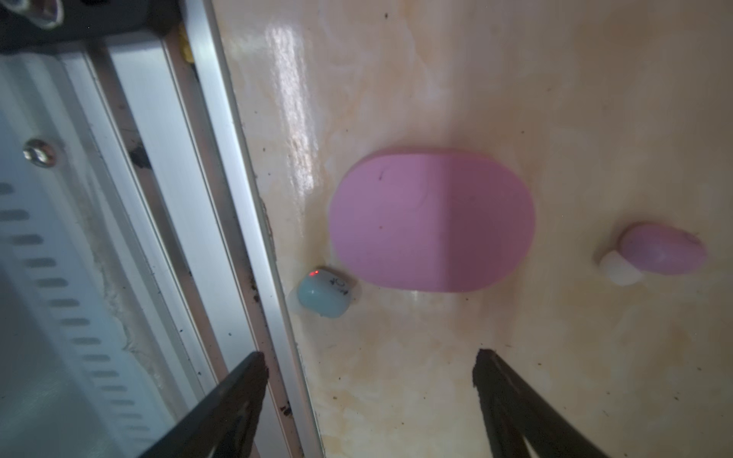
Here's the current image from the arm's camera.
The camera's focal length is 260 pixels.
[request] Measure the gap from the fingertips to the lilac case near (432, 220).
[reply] approx. 0.058 m
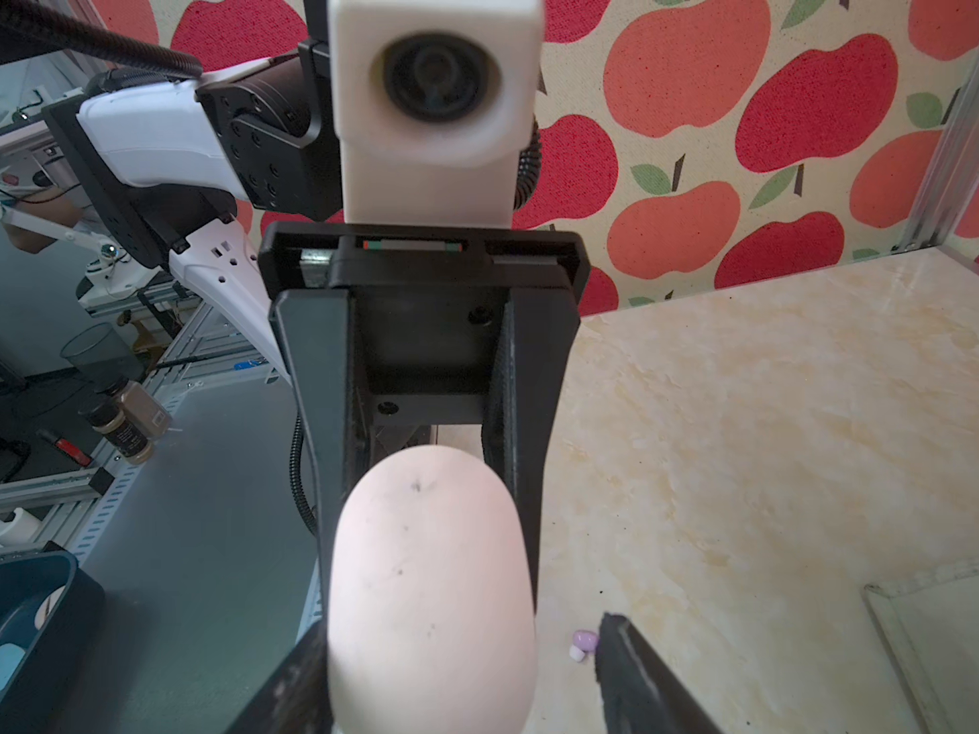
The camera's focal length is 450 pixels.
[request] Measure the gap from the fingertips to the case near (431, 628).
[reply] approx. 0.024 m
